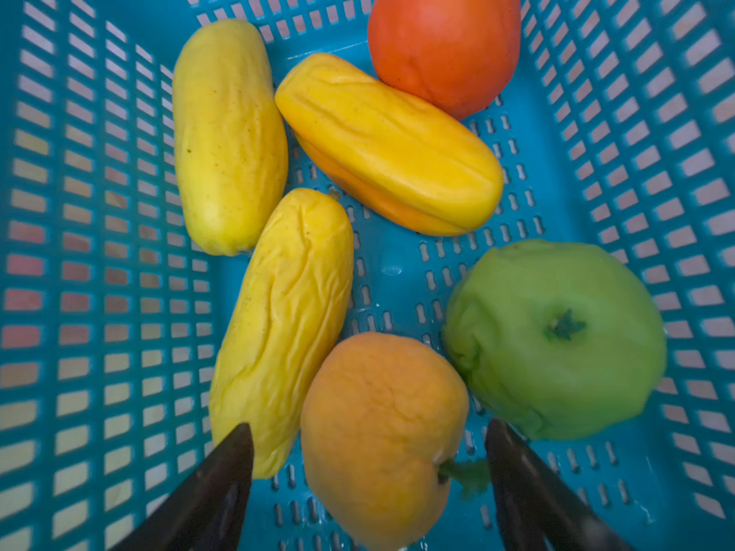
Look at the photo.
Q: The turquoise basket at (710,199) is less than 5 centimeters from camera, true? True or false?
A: false
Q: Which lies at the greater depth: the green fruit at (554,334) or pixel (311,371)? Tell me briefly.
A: Pixel (311,371).
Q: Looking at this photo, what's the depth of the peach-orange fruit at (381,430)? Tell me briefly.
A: Approximately 9.1 centimeters.
